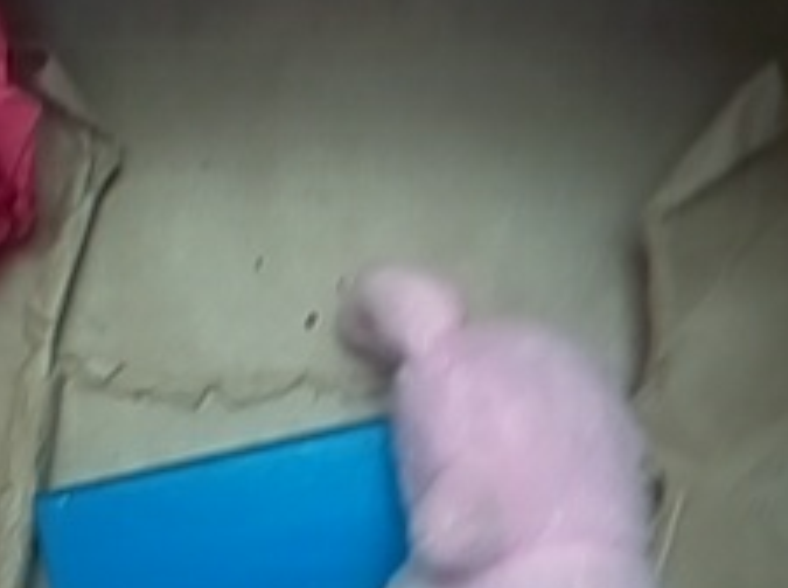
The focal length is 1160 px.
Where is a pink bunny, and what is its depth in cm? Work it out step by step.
Location: (530, 575)
Edges: (406, 484), (642, 455)
Apparent span = √((642 − 406)² + (484 − 455)²) = 238 px
True span ≈ 3.7 cm
Distance = focal length × true span / apparent span = 1160 × 3.7 / 238 = 18.0 cm
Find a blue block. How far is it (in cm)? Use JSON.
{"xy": [281, 533], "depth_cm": 20.0}
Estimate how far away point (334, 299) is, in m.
0.218
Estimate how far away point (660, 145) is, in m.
0.216
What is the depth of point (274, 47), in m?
0.226
